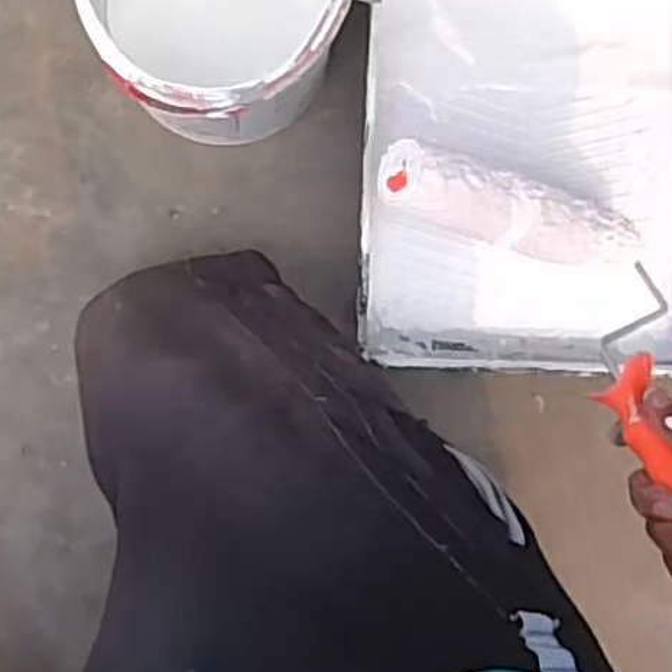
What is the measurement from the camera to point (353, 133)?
71.0 cm

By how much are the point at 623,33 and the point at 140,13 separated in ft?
1.266

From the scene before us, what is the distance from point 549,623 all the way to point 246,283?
0.971 ft

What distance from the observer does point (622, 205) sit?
734 mm

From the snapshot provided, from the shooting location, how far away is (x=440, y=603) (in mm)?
493

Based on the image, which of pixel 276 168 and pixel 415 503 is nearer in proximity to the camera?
pixel 415 503

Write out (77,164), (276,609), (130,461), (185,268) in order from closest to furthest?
(276,609)
(130,461)
(185,268)
(77,164)

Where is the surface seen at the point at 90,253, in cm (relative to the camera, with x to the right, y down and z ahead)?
(-20.2, -6.7, 71.6)

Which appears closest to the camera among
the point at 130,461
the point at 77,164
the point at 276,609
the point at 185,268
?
the point at 276,609

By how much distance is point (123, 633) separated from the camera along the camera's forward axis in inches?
20.30

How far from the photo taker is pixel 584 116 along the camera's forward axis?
70.8 centimetres

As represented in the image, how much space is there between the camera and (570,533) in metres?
0.780

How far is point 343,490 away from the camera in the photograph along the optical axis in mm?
510

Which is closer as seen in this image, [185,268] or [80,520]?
[185,268]

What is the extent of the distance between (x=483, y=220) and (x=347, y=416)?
0.555 ft

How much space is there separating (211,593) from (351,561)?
0.080 metres

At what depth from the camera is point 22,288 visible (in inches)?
27.97

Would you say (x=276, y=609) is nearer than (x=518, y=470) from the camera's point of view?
Yes

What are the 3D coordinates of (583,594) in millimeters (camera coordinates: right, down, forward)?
(208, 217, 787)

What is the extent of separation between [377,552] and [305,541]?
1.58 inches

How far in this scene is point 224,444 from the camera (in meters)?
0.531

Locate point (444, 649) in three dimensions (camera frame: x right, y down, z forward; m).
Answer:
(0.056, 0.164, 0.486)

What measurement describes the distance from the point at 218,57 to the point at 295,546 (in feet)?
1.358
